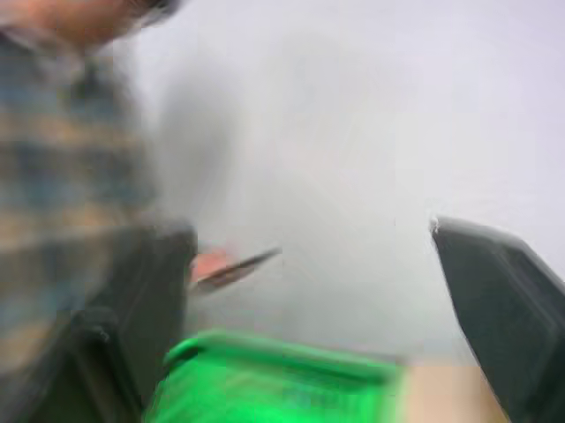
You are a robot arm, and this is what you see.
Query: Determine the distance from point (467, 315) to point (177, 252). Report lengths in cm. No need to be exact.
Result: 7 centimeters
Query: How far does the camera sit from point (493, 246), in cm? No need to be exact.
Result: 8 centimeters
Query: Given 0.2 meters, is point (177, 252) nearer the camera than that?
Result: yes
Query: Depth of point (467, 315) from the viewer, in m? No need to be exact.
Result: 0.08 meters
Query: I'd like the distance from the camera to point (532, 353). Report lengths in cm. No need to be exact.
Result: 6 centimeters
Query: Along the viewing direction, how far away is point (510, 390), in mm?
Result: 69 millimeters
